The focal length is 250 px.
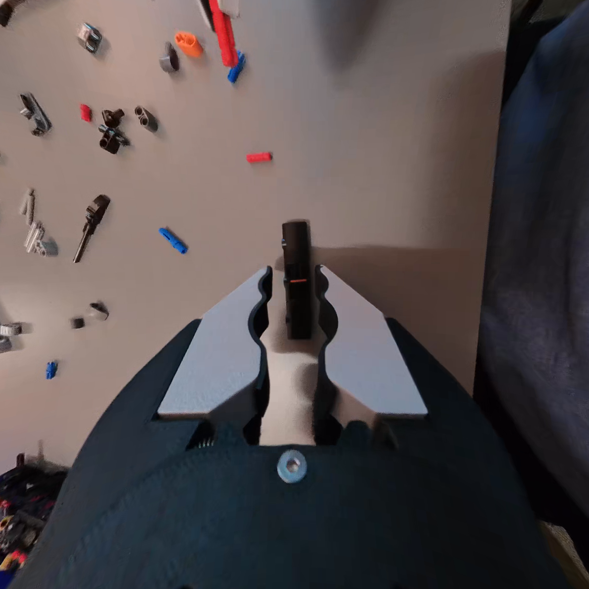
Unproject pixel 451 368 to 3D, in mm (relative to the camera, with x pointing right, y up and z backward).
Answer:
(89, -42, -141)

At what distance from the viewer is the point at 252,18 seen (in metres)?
0.151

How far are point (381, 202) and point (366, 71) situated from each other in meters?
0.073

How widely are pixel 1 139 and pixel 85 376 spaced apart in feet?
0.696

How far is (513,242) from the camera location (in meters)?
0.129

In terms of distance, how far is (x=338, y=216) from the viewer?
0.489 ft

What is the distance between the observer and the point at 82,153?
0.623ft

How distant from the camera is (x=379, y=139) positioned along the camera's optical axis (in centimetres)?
14.0

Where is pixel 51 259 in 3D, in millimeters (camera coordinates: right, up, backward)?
(-203, 29, -206)

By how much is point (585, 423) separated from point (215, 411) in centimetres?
16.4

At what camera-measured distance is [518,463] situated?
0.185 meters

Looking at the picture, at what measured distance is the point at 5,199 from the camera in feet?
0.700

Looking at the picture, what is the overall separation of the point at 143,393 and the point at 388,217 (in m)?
0.141

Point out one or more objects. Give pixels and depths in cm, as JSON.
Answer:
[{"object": "red pin", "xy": [259, 157], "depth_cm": 15.3}, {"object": "blue pin", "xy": [173, 240], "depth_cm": 17.2}, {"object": "grey table", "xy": [382, 159], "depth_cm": 14.1}, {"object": "black beam", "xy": [296, 255], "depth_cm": 15.0}]

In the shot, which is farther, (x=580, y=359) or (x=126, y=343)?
(x=126, y=343)

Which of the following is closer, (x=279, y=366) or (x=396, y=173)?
(x=396, y=173)

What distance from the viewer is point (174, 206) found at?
175 mm

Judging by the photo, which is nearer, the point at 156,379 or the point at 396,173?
the point at 156,379
